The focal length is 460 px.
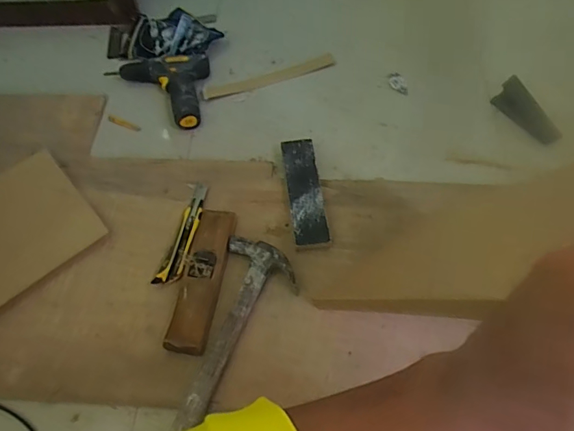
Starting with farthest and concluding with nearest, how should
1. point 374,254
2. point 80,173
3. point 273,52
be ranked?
1. point 273,52
2. point 80,173
3. point 374,254

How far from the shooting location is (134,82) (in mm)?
1014

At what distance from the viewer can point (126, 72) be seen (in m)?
1.029

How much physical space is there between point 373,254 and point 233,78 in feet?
1.725

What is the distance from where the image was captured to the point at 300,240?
0.743 metres

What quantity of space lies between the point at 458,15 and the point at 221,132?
0.680m

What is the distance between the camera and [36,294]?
66.8 centimetres

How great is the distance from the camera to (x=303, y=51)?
42.20 inches

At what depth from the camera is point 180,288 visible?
69.9cm

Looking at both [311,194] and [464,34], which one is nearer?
[311,194]

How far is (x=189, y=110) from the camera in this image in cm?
91.9

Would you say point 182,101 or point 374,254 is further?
point 182,101

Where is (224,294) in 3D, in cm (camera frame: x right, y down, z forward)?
(-9.6, 12.1, 70.6)

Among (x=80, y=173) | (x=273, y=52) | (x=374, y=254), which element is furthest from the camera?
(x=273, y=52)

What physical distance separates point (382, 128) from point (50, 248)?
71.0 cm

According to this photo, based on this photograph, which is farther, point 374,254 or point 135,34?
point 135,34

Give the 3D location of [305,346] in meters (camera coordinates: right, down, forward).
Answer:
(0.027, 0.191, 0.671)

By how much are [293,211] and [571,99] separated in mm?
629

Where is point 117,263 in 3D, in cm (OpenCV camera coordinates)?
(-27.1, 7.7, 73.7)

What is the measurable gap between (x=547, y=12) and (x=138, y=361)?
1.181 meters

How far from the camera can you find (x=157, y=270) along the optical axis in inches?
28.89

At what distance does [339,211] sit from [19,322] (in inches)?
19.98

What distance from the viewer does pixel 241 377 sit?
2.101 ft
